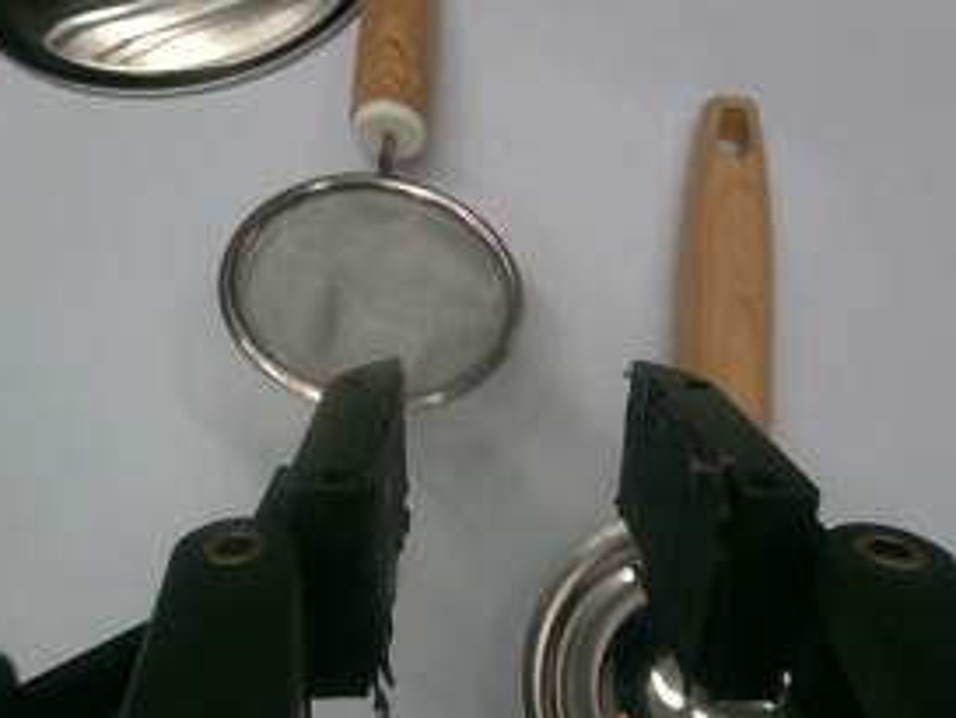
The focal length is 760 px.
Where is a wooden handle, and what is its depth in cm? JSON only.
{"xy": [726, 208], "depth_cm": 19.9}
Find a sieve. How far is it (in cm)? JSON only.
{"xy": [365, 271], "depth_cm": 20.6}
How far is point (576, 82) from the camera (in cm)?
24.1
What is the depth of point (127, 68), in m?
0.242
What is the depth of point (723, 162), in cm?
20.8
